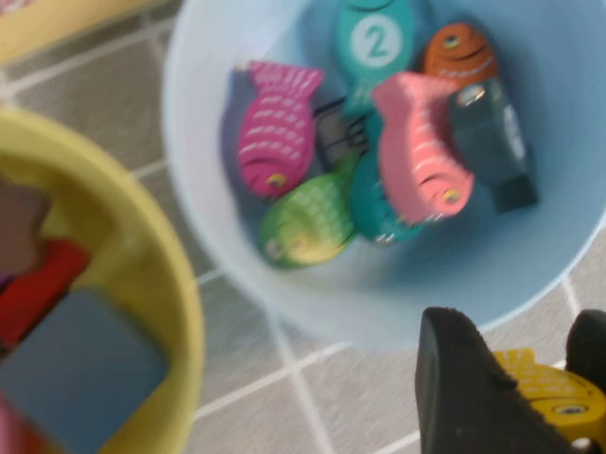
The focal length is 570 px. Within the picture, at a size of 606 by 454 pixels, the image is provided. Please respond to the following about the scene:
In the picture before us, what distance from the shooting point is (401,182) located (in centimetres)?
15.7

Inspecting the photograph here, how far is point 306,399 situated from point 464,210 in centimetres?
8.3

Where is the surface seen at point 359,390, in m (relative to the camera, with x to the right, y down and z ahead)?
(0.019, 0.054, 0.197)

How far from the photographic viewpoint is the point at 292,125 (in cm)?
17.4

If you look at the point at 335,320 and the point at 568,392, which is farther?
the point at 335,320

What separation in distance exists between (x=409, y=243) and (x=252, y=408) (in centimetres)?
7.6

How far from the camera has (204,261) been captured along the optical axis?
19.2cm

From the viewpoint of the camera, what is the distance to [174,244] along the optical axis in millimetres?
146

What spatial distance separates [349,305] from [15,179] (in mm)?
104

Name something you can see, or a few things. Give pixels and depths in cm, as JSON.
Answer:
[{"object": "smooth blue bowl", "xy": [313, 293], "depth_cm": 16.8}]

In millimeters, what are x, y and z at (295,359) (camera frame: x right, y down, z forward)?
(-3, 43, 195)

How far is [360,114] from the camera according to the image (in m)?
0.180

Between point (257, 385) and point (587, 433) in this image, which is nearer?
point (587, 433)

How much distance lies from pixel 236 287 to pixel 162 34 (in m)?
0.088

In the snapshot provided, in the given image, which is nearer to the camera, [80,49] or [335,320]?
[335,320]

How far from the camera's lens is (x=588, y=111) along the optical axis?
15.7 centimetres

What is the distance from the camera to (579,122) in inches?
6.28

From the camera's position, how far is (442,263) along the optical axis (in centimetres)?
18.0
